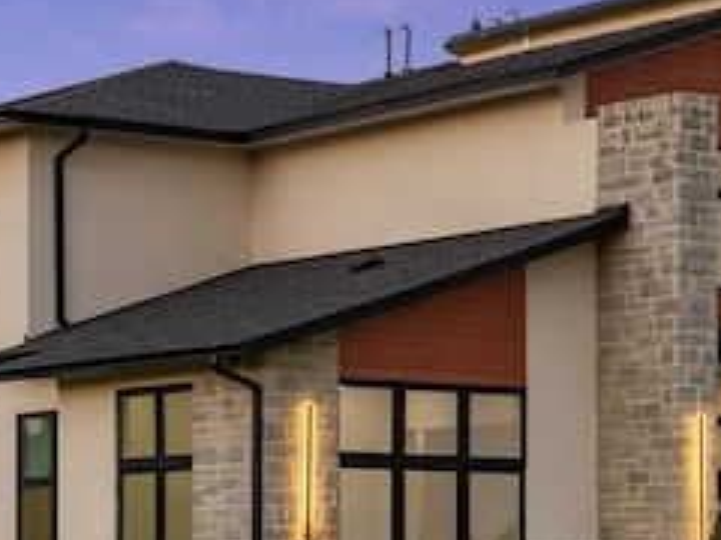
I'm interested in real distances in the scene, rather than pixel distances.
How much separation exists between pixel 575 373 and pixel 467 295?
6.08 ft

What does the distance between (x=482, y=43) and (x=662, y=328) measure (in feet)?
31.7

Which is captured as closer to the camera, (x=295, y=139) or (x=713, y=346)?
(x=713, y=346)

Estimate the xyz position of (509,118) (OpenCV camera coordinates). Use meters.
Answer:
(1.82, -1.86, 33.25)

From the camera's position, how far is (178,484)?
31422 mm

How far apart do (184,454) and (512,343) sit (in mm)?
3976

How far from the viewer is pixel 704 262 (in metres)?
31.0

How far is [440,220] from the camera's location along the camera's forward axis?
3418cm

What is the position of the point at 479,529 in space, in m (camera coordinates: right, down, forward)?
(1.36, 2.98, 31.06)

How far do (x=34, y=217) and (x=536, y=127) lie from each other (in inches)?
276

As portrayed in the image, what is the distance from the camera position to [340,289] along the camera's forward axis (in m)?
31.8

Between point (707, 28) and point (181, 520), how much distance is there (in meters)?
8.74

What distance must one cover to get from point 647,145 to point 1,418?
9.39m

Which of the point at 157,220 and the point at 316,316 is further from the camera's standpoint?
the point at 157,220

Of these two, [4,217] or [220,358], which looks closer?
[220,358]

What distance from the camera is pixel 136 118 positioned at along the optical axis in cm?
3662

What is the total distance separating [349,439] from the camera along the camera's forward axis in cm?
3021

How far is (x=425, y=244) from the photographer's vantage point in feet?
112

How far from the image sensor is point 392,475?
30485mm

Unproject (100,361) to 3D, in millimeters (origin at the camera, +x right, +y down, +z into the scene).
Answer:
(-3011, 1063, 31643)

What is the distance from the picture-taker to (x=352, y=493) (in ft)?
99.4
